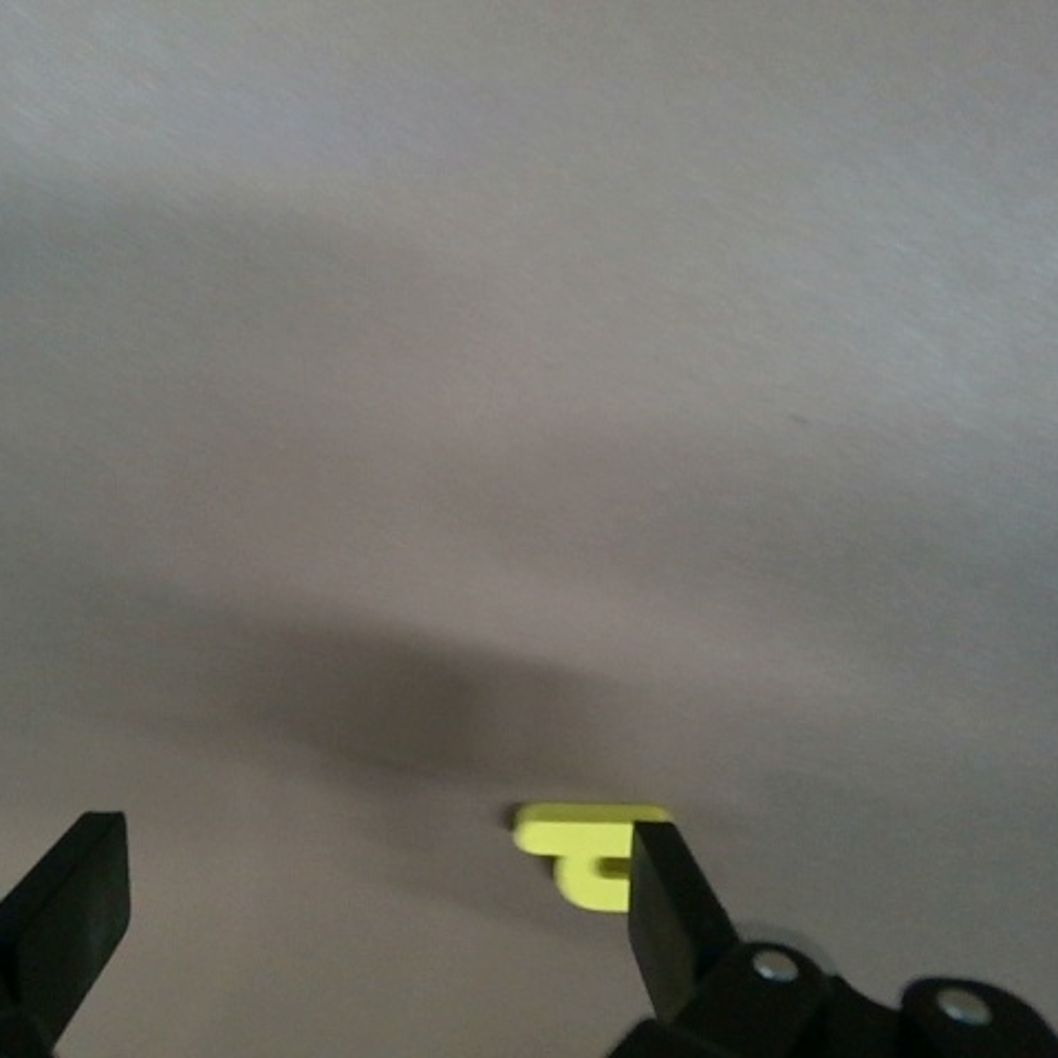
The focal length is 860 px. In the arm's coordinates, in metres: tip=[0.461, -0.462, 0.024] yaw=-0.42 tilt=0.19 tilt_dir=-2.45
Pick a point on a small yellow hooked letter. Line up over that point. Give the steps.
Small yellow hooked letter: at (583, 849)
Going straight down, the gripper lands at: (401, 771)
Error right in the image ≈ 0.041 m
Error up in the image ≈ -0.014 m
Image right, in the arm's axes = (cos(yaw), sin(yaw)) = (cos(-0.42), sin(-0.42)) = (0.913, -0.408)
Image up, in the arm's axes = (-sin(yaw), cos(yaw)) = (0.408, 0.913)
Move = error right × image right + error up × image up = 0.041 × (0.913, -0.408) + (-0.014) × (0.408, 0.913) = (0.032, -0.030) m
Goal = tip + move = (0.461, -0.462) + (0.032, -0.030) = (0.493, -0.492) m
Distance to move = √(0.032² + (-0.030)²) = 0.044 m
Already lined up (within 0.02 m)? 0.044 ≥ 0.02, so no
